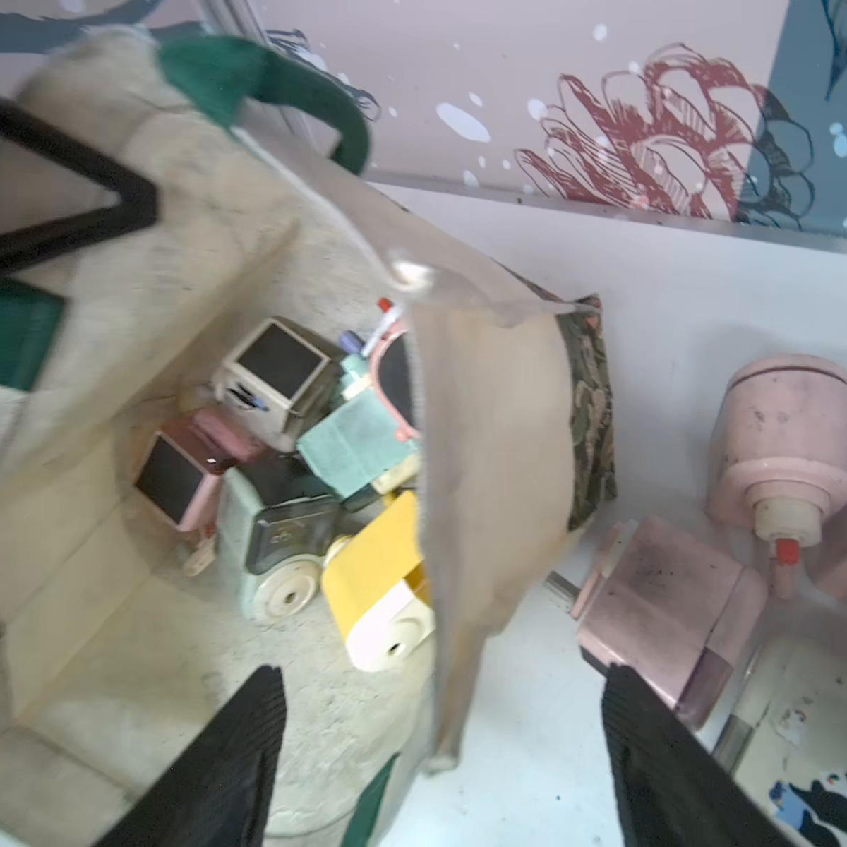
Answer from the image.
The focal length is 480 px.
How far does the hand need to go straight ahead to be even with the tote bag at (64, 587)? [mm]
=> 133 mm
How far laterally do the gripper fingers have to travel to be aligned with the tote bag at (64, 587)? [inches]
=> left: 8.4 in
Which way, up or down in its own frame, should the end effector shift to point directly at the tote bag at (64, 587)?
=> down
